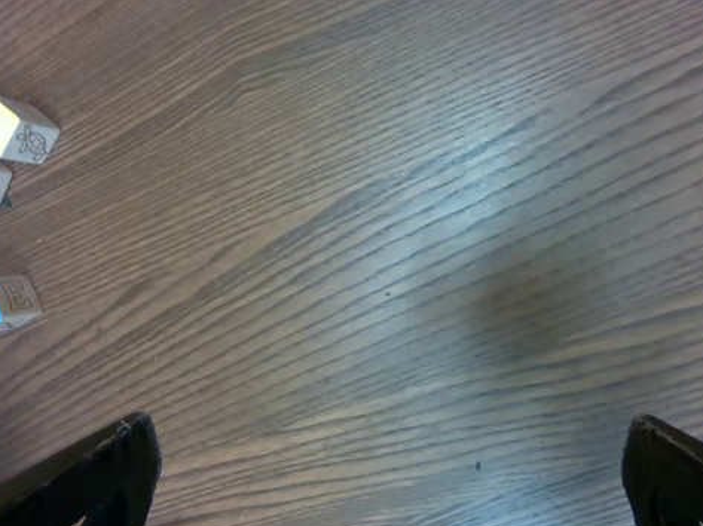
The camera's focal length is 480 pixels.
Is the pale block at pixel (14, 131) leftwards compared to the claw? Yes
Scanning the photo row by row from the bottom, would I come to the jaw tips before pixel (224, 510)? No
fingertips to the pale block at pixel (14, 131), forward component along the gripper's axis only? Around 232 millimeters
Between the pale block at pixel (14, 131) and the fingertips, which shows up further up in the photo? The pale block at pixel (14, 131)
